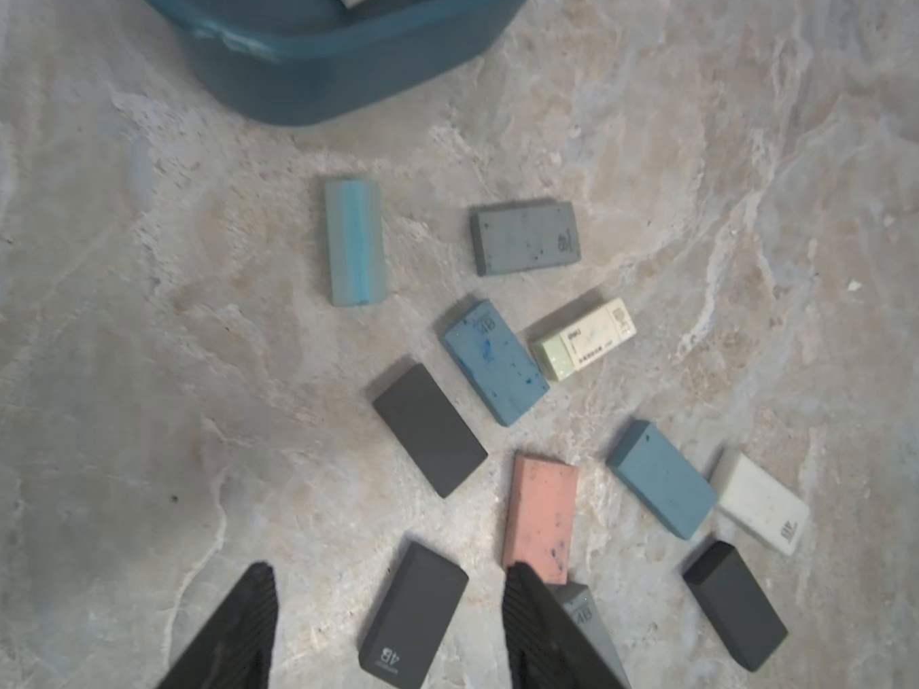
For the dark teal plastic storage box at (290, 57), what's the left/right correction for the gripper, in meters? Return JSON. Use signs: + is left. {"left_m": 0.027}
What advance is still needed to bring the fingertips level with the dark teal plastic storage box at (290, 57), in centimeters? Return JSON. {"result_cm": 7.6}
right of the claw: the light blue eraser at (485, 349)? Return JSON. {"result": true}
